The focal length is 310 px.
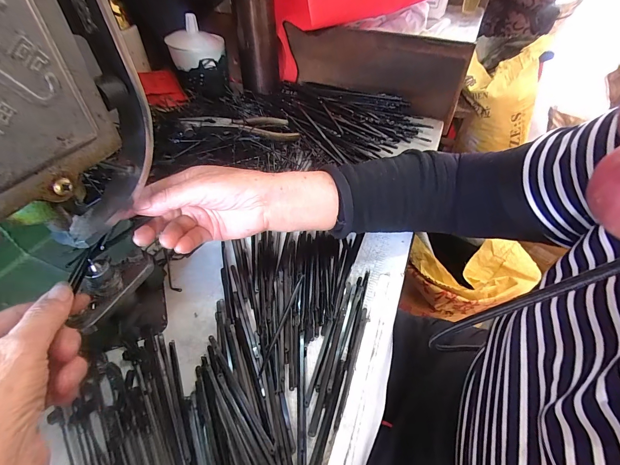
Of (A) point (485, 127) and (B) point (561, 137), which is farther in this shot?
(A) point (485, 127)

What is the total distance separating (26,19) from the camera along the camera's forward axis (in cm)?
13.1

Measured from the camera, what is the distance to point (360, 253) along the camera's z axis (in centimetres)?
32.8

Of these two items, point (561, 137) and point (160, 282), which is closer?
point (561, 137)

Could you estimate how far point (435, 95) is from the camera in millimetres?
528

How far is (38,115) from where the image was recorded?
14.5cm

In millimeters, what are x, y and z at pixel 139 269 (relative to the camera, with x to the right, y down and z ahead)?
(-147, 32, 268)

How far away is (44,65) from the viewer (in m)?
0.141

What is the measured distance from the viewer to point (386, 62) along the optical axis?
1.742 ft

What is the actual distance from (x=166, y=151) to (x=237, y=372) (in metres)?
0.258

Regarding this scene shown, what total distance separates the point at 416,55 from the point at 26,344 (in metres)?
0.589

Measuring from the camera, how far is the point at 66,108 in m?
0.155

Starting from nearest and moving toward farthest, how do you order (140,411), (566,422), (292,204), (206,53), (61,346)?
(566,422)
(61,346)
(140,411)
(292,204)
(206,53)

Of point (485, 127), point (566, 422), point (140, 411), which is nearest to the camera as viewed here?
point (566, 422)

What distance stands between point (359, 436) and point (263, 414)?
0.068 m

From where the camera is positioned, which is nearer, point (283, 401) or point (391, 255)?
point (283, 401)

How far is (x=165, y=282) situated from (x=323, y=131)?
30.8 cm

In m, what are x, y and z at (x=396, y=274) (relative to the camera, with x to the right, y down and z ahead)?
(0.086, 0.042, 0.310)

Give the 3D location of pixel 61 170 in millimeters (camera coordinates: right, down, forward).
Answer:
(-132, -33, 165)

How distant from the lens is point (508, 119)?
1377 millimetres

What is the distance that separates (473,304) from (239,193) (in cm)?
53.9

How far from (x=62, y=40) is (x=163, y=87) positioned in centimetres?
41.9

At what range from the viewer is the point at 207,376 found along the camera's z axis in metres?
0.235
